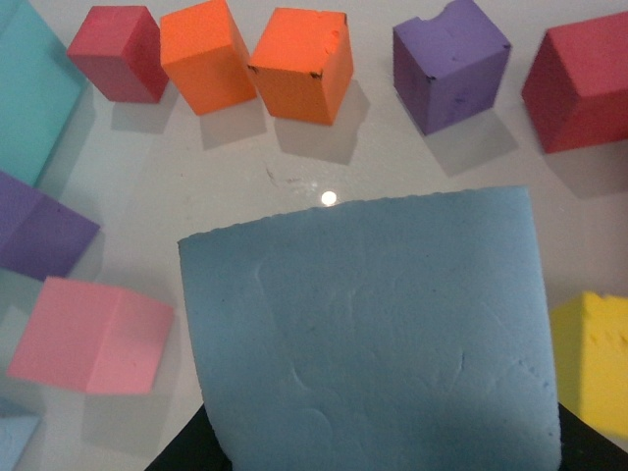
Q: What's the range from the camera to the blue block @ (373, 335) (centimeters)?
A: Approx. 6.0 centimeters
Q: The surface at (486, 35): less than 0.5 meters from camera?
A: Yep
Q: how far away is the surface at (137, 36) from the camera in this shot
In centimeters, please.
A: Approx. 34.6 centimeters
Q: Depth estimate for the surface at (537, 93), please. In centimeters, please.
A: Approx. 28.2 centimeters
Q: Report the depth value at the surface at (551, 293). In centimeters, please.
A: Approx. 24.8 centimeters
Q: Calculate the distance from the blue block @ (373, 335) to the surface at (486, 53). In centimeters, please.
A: Approx. 26.2 centimeters
